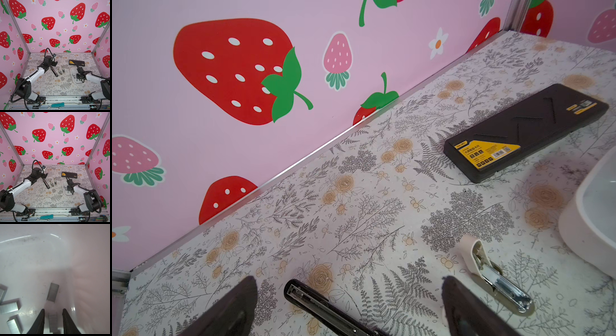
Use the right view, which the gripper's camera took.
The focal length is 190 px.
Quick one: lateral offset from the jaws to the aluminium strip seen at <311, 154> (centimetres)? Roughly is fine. left by 10 cm
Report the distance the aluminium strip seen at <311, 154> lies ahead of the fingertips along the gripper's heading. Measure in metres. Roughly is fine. ~0.40 m
